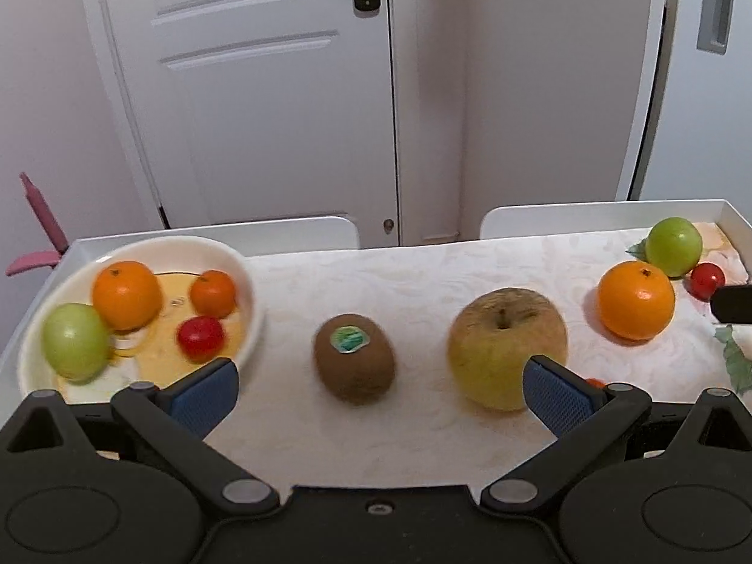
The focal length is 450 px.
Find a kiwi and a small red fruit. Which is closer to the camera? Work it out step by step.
Kiwi: pixel (351, 348), depth ≈ 26.3 cm
Small red fruit: pixel (708, 277), depth ≈ 31.1 cm
Comparison: 26.3 < 31.1
Answer: kiwi
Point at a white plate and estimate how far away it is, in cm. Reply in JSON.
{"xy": [173, 252], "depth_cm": 36.2}
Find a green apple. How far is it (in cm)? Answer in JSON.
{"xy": [75, 337], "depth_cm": 25.5}
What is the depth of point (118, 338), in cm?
31.2
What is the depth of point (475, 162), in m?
1.14
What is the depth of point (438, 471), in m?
0.23
